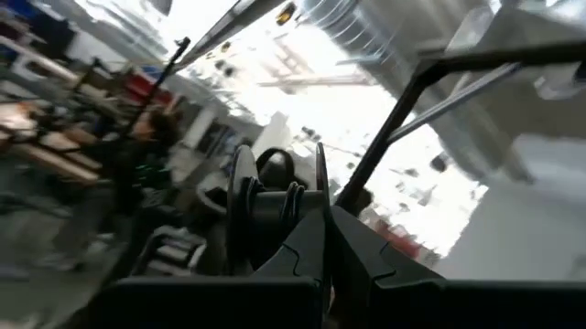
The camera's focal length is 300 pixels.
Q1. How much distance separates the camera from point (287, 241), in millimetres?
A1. 75

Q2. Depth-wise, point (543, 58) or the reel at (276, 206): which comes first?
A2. reel at (276, 206)

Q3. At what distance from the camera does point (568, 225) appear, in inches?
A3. 102.7

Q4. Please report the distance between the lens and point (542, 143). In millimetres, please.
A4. 3059

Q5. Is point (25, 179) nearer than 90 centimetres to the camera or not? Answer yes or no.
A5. No

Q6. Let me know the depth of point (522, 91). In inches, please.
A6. 105.2

